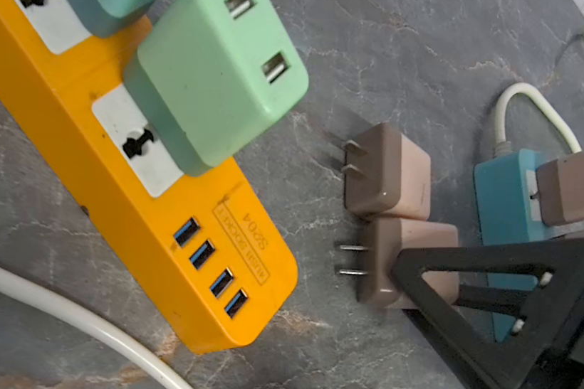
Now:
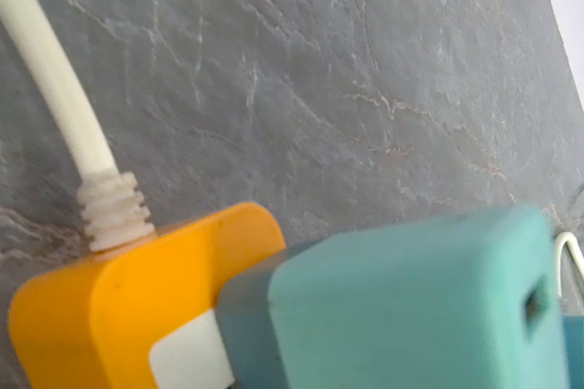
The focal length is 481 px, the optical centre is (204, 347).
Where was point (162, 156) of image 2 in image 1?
hidden
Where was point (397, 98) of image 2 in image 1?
out of view
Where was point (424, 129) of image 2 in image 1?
out of view
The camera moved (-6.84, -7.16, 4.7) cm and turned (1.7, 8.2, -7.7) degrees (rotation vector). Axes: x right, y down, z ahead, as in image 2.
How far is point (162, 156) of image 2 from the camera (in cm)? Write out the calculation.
Same point in image 1: hidden, so can't triangulate
Depth by eye ≈ 11.8 cm
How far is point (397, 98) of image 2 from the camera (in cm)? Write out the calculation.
Same point in image 1: out of view, so can't triangulate
Depth by eye ≈ 20.3 cm
